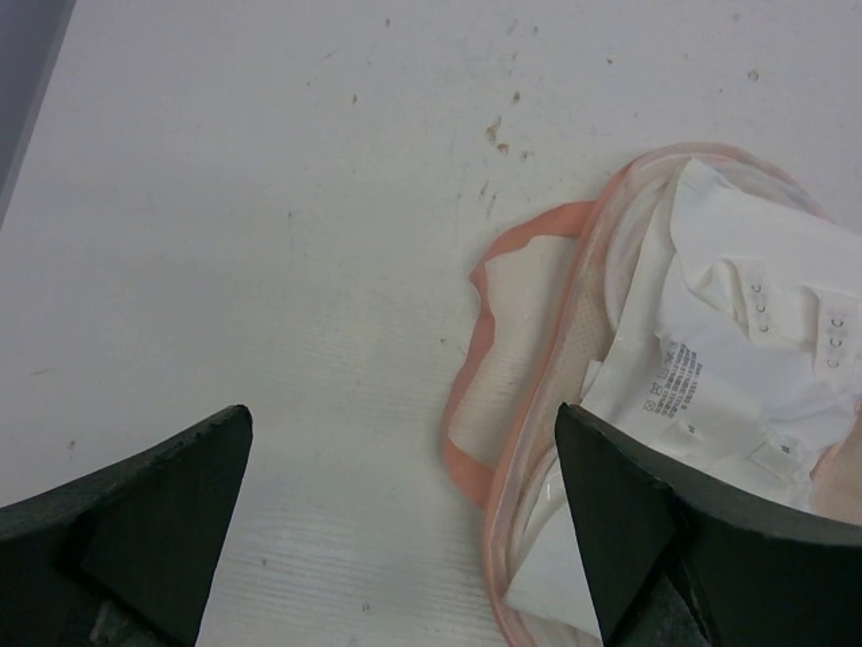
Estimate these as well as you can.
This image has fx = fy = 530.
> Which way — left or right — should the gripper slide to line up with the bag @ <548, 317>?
right
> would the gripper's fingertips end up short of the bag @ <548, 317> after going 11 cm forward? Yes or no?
yes
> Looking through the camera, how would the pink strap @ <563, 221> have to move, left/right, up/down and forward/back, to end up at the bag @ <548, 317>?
left by 1.1 cm, down by 5.9 cm, back by 0.8 cm
